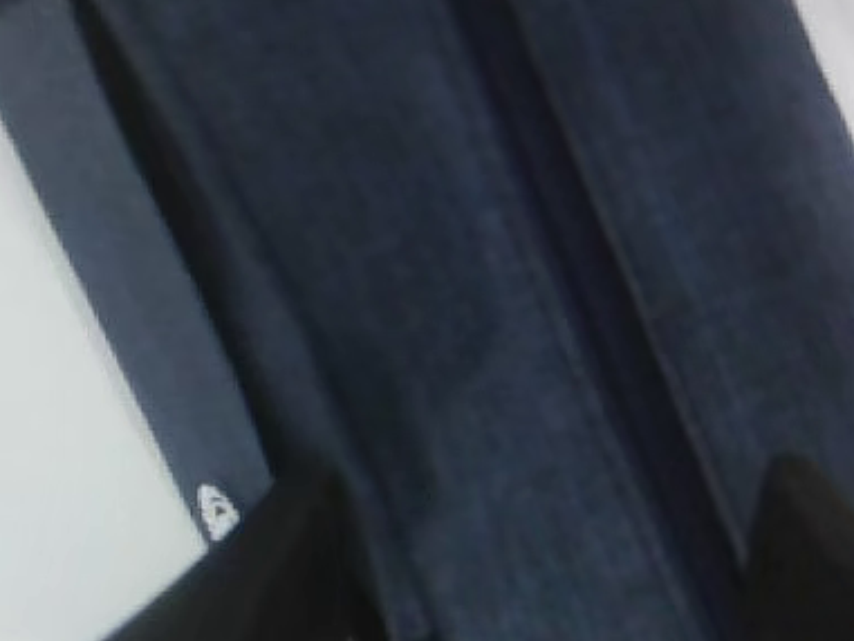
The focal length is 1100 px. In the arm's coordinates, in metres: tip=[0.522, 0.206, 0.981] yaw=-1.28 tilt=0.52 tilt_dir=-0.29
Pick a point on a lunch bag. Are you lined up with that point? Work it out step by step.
Lunch bag: pixel (265, 81)
Going straight down, the gripper lands at: (497, 529)
Error right in the picture ≈ -0.031 m
Error up in the picture ≈ 0.055 m
Picture right, in the arm's axes = (cos(yaw), sin(yaw)) = (cos(-1.28), sin(-1.28)) = (0.287, -0.958)
Picture up, in the arm's axes = (-sin(yaw), cos(yaw)) = (0.958, 0.287)
Move = error right × picture right + error up × picture up = -0.031 × (0.287, -0.958) + 0.055 × (0.958, 0.287) = (0.044, 0.045) m
Target = tip + move = (0.522, 0.206) + (0.044, 0.045) = (0.566, 0.251) m
Distance to move = √(0.044² + 0.045²) = 0.063 m
Lined up (within 0.02 m)? 0.063 ≥ 0.02, so no
